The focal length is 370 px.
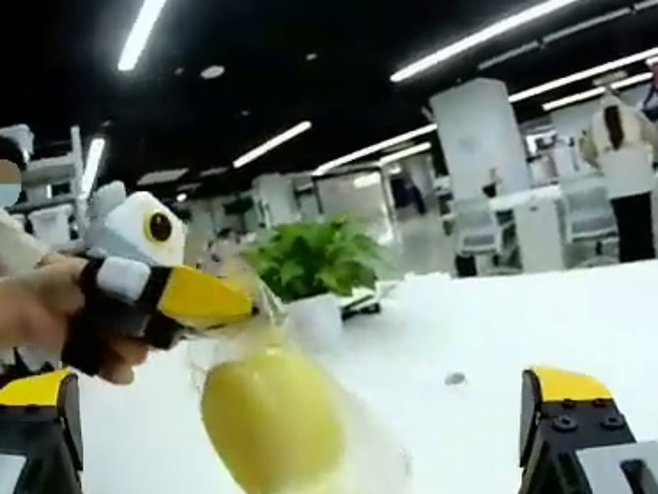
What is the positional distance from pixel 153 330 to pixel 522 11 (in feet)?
13.082

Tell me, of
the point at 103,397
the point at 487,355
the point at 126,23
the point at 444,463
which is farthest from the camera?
the point at 126,23

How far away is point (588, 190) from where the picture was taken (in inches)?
98.61

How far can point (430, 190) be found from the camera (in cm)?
538.1

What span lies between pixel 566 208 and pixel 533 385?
10.486 feet

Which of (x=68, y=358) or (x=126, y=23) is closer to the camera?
(x=68, y=358)

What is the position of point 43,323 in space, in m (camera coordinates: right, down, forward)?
(-0.207, 0.062, 0.213)

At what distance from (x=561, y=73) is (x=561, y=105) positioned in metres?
0.522

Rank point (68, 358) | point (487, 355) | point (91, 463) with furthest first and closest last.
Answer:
point (487, 355)
point (91, 463)
point (68, 358)

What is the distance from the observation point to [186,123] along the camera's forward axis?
4.140 metres

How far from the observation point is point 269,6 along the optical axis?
2.419 metres

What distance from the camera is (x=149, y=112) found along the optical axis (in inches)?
141.69

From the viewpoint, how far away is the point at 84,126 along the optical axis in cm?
331.5

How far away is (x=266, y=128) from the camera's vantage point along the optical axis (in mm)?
4929

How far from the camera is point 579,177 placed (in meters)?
2.546

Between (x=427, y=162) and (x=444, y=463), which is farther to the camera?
(x=427, y=162)

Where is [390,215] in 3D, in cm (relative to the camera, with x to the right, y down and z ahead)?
(88.8, -45.5, 538.5)

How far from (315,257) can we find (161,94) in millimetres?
3353

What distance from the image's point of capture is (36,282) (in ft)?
0.704

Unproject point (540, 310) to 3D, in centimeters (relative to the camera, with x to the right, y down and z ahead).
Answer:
(47.2, 15.0, 73.3)

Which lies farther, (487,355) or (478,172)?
(478,172)

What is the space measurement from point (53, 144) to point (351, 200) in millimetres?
4065

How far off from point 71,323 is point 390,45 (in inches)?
153.43
